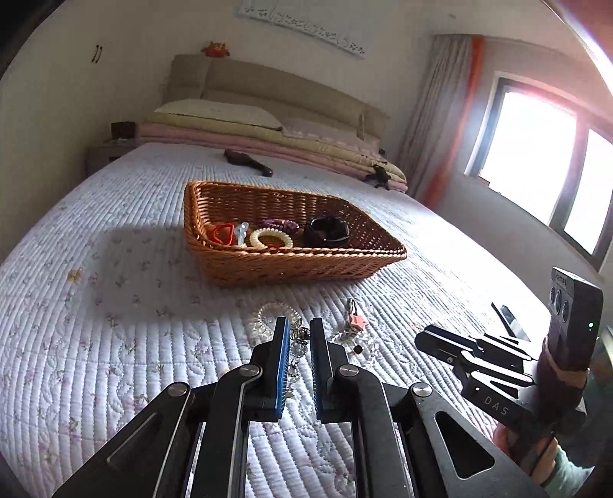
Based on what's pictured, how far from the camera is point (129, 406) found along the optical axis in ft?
0.35

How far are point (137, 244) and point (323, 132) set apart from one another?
1340 millimetres

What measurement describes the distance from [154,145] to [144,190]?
0.64 metres

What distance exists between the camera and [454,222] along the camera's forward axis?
1776 mm

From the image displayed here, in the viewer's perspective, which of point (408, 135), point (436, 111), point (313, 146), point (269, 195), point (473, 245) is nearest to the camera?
point (269, 195)

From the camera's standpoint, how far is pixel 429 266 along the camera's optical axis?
48.0cm

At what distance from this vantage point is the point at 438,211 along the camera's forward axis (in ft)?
6.28

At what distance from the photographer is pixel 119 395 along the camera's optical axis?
108mm

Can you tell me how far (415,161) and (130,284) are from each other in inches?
99.69

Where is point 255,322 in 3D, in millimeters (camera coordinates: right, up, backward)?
(-43, -56, -213)

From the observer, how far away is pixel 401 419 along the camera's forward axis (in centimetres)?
6.1

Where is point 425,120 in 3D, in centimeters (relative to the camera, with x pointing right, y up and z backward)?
(127.8, 146.7, -186.8)

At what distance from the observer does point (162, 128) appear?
85.4 centimetres

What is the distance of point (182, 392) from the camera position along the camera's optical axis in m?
0.06

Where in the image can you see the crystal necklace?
[298,347]

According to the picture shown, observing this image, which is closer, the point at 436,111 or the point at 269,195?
the point at 269,195

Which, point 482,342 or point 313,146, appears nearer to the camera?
point 482,342

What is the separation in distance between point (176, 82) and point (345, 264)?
1780 millimetres
